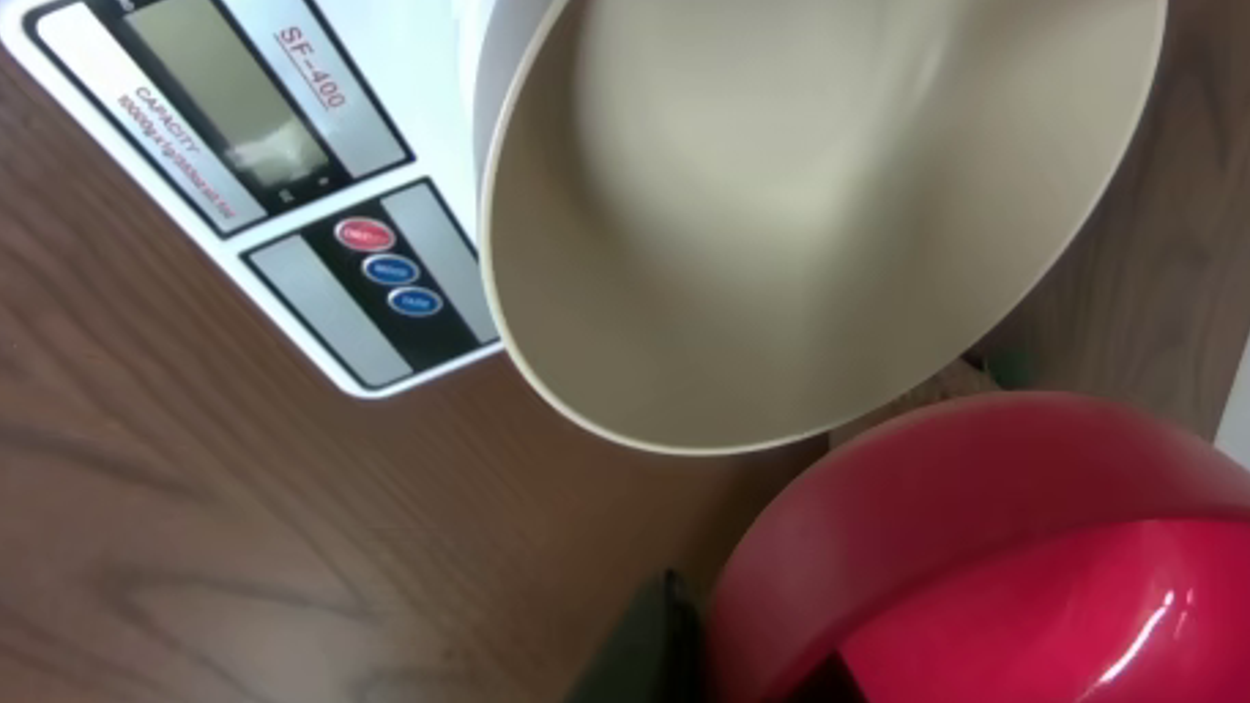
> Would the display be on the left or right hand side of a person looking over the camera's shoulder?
left
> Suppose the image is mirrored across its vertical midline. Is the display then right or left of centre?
right
